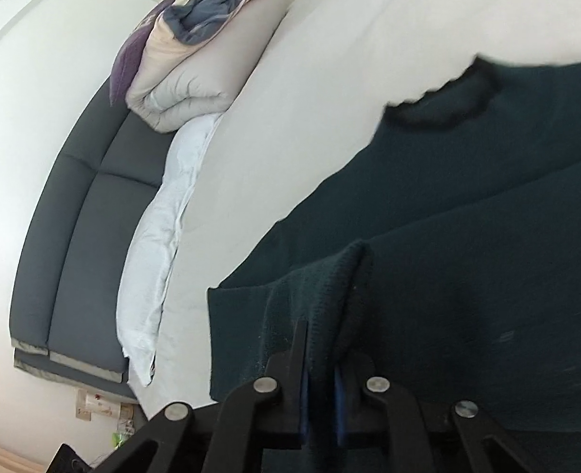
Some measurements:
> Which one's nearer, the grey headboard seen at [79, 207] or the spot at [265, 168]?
the spot at [265, 168]
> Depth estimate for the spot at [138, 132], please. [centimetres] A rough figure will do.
112 cm
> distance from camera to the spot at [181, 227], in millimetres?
811 mm
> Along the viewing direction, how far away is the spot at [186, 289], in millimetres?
561 mm
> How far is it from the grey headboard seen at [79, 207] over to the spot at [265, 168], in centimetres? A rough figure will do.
99 cm
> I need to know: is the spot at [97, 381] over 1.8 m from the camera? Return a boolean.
false
